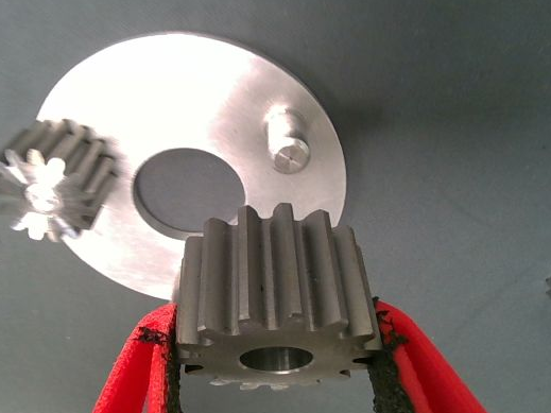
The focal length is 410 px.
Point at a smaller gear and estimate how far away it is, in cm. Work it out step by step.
Location: (55, 191)
Edge pixels: (14, 216), (99, 140)
Apparent span = √((99 - 14)² + (216 - 140)²) = 114 px
True span ≈ 4.3 cm
Distance = focal length · true span / apparent span = 410 · 4.3 / 114 = 15.5 cm
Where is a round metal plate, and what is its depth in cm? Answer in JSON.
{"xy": [157, 93], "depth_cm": 15.3}
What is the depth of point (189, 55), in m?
0.146
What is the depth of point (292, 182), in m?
0.174
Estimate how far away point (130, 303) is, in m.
0.229
